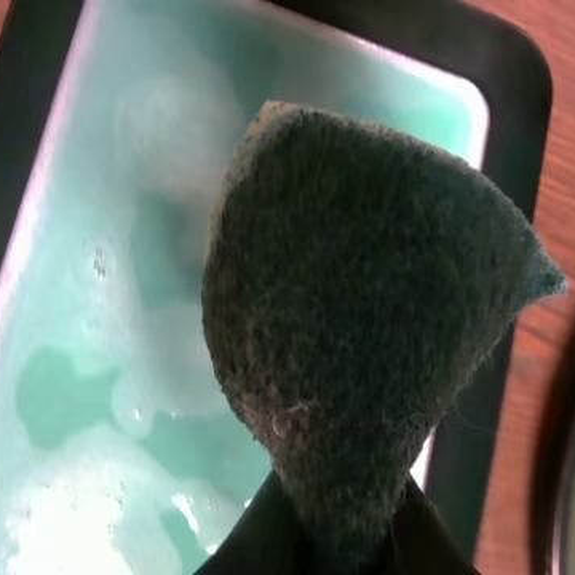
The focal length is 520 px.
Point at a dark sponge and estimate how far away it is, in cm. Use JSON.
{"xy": [379, 264], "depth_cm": 7.0}
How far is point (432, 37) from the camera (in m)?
0.219
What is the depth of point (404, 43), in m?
0.222
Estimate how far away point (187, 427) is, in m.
0.192
